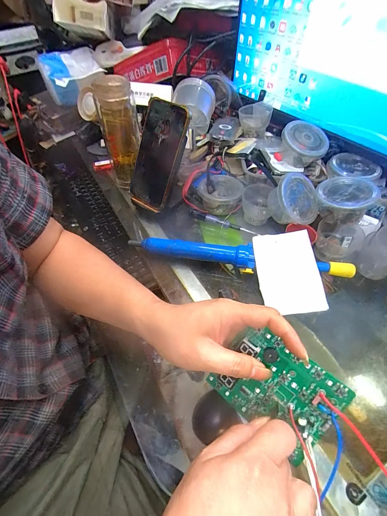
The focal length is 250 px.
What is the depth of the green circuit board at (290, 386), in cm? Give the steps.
Edges: (239, 335), (344, 410)
True size ≈ 12.7 cm
Size in pixels = √((344 - 239)² + (410 - 335)²) = 129 px
Distance from the camera = focal length · true size / size in pixels = 250 · 12.7 / 129 = 24.6 cm
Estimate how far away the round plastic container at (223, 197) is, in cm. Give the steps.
Edges: (197, 190), (243, 190)
True size ≈ 8.5 cm
Size in pixels = 243 - 197 = 46 px
Distance from the camera = focal length · true size / size in pixels = 250 · 8.5 / 46 = 46.2 cm
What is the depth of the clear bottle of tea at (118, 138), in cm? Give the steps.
Edges: (104, 74), (128, 189)
True size ≈ 21.1 cm
Size in pixels = √((128 - 104)² + (189 - 74)²) = 117 px
Distance from the camera = focal length · true size / size in pixels = 250 · 21.1 / 117 = 45.1 cm
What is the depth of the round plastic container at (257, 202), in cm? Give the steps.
Edges: (257, 183), (257, 226)
True size ≈ 7.7 cm
Size in pixels = 226 - 183 = 43 px
Distance from the camera = focal length · true size / size in pixels = 250 · 7.7 / 43 = 44.8 cm
